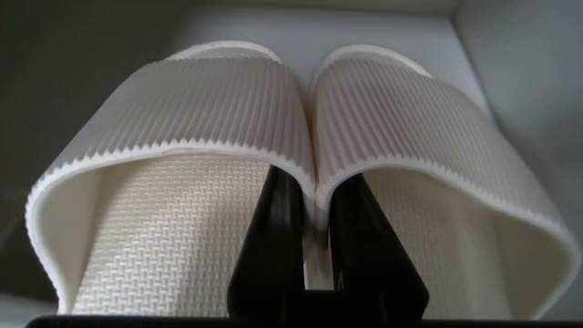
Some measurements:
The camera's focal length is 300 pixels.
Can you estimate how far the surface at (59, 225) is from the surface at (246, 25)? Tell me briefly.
Just about 219 millimeters.
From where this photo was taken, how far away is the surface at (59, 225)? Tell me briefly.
118 millimeters or so.
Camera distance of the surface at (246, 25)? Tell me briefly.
That's 270 millimeters.
